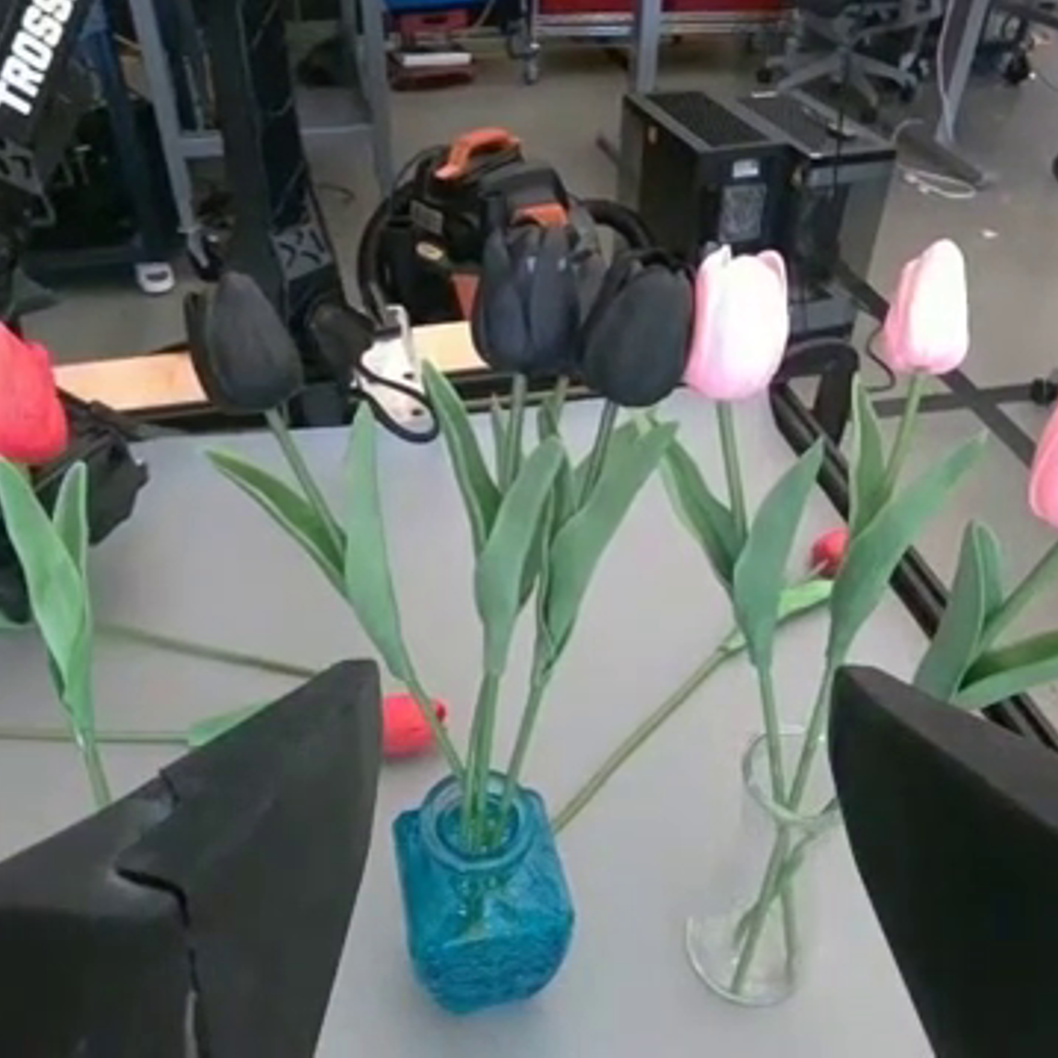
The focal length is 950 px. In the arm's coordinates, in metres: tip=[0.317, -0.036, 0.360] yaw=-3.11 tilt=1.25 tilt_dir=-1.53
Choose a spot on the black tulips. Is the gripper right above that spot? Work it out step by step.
Black tulips: at (564, 307)
Where the gripper would land: below the picture
Offset right in the picture ≈ 0.000 m
Offset up in the picture ≈ 0.188 m
Picture right, in the arm's axes = (cos(yaw), sin(yaw)) = (cos(-3.11), sin(-3.11)) = (-1.000, -0.032)
Picture up, in the arm's axes = (-sin(yaw), cos(yaw)) = (0.032, -1.000)
Move = offset right × picture right + offset up × picture up = 0.000 × (-1.000, -0.032) + 0.188 × (0.032, -1.000) = (0.006, -0.188) m
New position = tip + move = (0.317, -0.036) + (0.006, -0.188) = (0.323, -0.224) m
Distance to move = √(0.006² + (-0.188)²) = 0.188 m
Lined up (within 0.02 m)? 0.188 ≥ 0.02, so no
